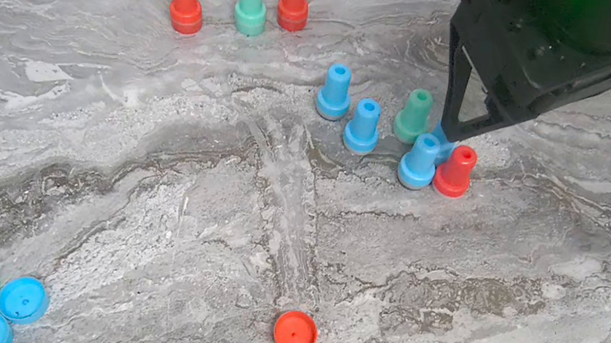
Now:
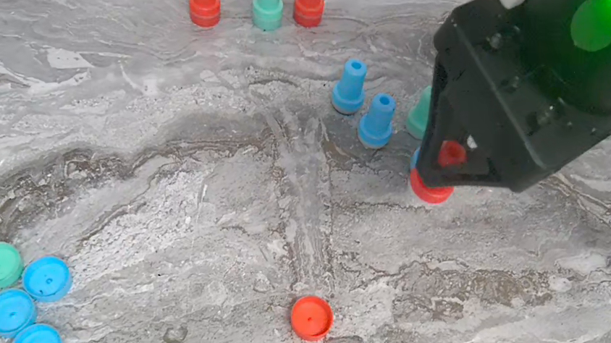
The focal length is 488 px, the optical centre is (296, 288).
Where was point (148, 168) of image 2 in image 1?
[128, 182]
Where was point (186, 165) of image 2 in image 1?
[167, 177]
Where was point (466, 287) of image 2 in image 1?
[456, 297]
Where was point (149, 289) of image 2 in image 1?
[128, 307]
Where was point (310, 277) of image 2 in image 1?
[295, 291]
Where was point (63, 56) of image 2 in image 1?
[41, 69]
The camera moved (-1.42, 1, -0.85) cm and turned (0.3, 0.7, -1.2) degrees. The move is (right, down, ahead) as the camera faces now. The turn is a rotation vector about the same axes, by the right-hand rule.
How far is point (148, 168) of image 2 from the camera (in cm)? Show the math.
Same point in image 1: (128, 182)
Lens distortion: small, but non-square pixels can throw off triangulation
Depth by eye ≈ 34.4 cm
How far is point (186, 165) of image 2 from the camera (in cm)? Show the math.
Same point in image 1: (167, 177)
Lens distortion: small, but non-square pixels can throw off triangulation
Depth by eye ≈ 35.0 cm
